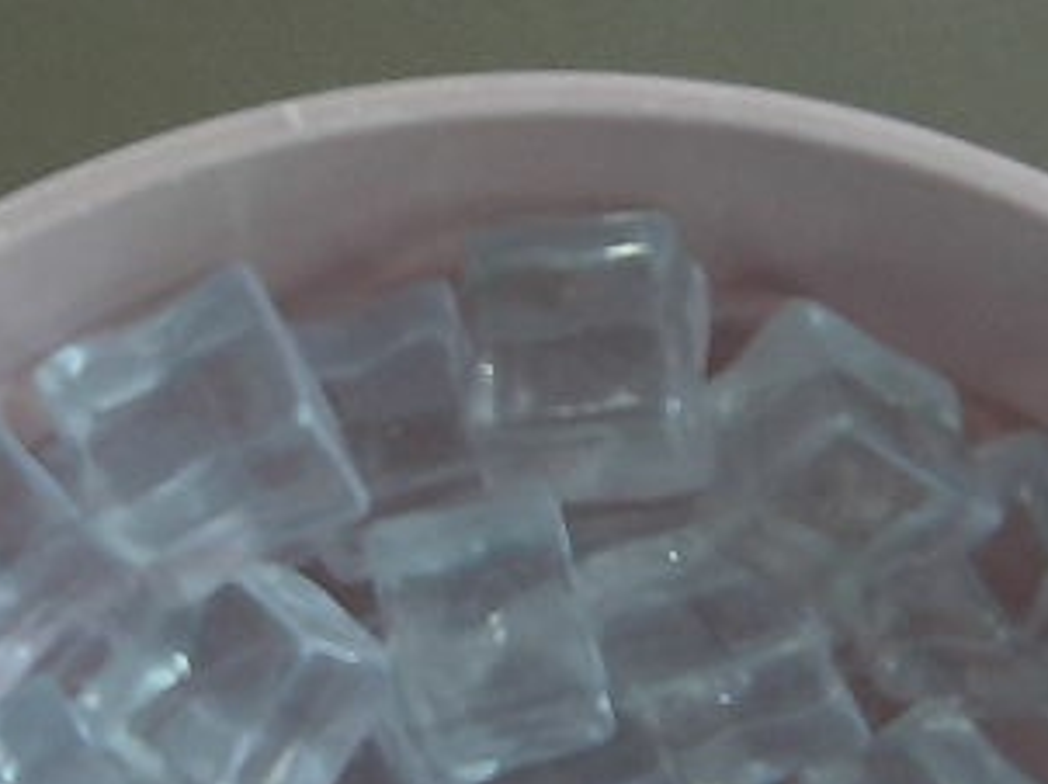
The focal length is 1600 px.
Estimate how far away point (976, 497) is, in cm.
16.0
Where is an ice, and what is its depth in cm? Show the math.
Location: (588, 310)
Edge pixels: (581, 219), (595, 496)
Span in pixels = √((595 − 581)² + (496 − 219)²) = 277 px
Actual span ≈ 2.9 cm
Depth = focal length × actual span ÷ span in pixels = 1600 × 2.9 ÷ 277 = 16.8 cm
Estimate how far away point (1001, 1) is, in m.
0.235
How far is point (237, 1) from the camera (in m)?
0.229
